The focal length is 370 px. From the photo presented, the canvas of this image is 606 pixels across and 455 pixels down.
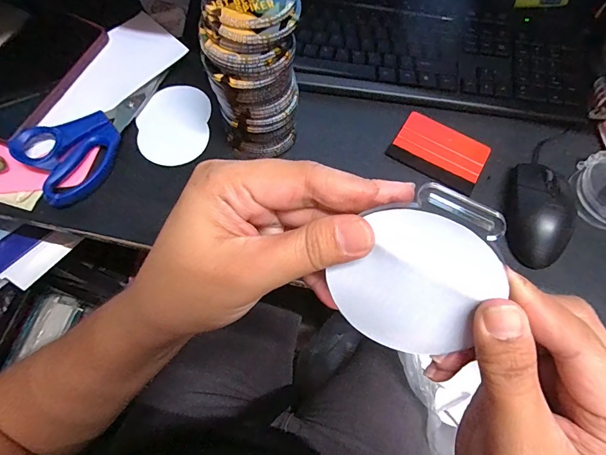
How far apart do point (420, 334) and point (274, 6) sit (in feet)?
0.89

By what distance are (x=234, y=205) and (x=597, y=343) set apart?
0.15 metres

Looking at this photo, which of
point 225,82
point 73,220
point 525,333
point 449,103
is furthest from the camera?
point 449,103

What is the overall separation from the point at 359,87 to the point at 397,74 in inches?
1.95

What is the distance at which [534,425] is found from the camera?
13.0 cm

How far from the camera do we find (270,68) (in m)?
0.30

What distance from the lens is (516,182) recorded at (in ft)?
1.22

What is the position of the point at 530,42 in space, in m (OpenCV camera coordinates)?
(0.280, -0.227, 0.443)

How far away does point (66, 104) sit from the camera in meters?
0.42

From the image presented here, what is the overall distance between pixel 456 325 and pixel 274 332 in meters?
0.49

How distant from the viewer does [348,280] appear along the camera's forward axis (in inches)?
6.56

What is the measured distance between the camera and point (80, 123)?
1.291ft

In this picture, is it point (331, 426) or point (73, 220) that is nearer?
point (73, 220)

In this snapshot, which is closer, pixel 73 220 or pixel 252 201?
pixel 252 201

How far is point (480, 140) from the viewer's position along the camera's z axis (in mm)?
418

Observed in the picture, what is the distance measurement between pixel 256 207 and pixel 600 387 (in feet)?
0.47

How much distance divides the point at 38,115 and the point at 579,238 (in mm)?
579

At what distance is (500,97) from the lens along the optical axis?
1.396ft

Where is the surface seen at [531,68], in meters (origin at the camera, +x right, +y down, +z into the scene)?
(0.276, -0.192, 0.435)

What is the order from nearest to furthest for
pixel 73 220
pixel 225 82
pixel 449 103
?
1. pixel 225 82
2. pixel 73 220
3. pixel 449 103

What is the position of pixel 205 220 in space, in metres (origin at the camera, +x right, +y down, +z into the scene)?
(-0.040, -0.003, 0.154)

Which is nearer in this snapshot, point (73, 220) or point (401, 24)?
point (73, 220)

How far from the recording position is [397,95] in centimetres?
43.1
